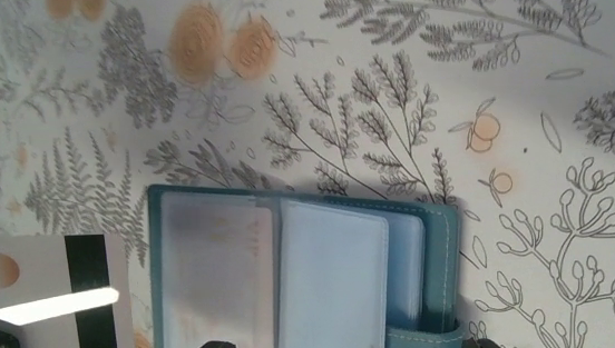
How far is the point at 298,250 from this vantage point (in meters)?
0.20

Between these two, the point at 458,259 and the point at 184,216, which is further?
the point at 184,216

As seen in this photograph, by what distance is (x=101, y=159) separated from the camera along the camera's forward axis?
316 millimetres

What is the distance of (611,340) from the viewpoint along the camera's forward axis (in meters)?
0.14

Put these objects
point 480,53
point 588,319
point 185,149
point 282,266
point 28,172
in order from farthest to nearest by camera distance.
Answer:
point 28,172 → point 185,149 → point 282,266 → point 480,53 → point 588,319

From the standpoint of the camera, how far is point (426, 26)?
0.18 meters

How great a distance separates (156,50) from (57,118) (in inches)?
4.68

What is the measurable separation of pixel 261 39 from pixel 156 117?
87 millimetres

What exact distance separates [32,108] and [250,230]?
0.24 metres

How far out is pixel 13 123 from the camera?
390 mm

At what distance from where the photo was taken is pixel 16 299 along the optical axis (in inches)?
6.61

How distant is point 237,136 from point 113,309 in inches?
3.96

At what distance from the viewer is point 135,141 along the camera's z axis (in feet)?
0.96

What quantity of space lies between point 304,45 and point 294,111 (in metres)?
0.03

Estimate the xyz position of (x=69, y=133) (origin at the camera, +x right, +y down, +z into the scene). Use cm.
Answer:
(-16.1, -2.7, 33.9)

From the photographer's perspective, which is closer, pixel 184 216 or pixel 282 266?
pixel 282 266

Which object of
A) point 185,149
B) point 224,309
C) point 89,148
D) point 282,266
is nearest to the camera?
point 282,266

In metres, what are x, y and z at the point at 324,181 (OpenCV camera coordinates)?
(0.008, 0.004, 0.208)

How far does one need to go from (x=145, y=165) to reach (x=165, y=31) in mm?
76

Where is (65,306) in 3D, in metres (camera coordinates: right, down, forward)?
(-0.084, 0.046, 0.170)

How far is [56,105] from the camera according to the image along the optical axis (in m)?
0.35

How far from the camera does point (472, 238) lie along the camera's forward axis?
0.17 m

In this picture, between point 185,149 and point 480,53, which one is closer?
point 480,53
